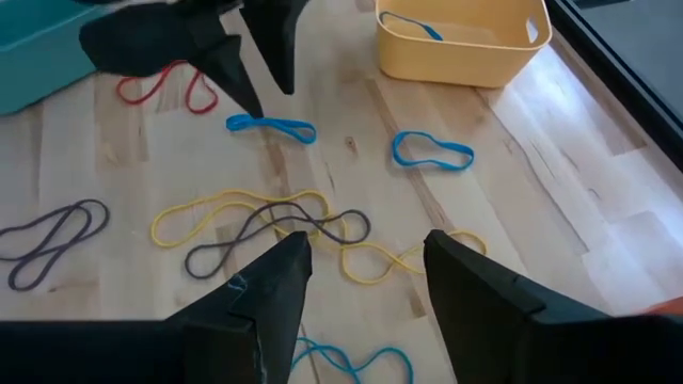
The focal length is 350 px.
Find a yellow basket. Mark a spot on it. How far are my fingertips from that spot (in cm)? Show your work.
Where the fingertips would meet: at (373, 248), depth ≈ 10.9 cm
Yellow basket: at (494, 31), depth ≈ 37.1 cm
Ahead = object depth - fingertip depth = 37.1 - 10.9 = 26.2 cm
Right of the fingertips ≈ 15.6 cm
Down from the fingertips ≈ -18.8 cm
Total distance = sqrt(ahead^2 + right^2 + down^2) = sqrt(26.2^2 + 15.6^2 + (-18.8)^2) = 35.8 cm
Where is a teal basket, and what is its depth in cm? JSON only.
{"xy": [44, 59], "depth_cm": 29.5}
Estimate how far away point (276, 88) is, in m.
0.338
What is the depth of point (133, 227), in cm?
26.9
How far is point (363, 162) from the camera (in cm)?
30.3
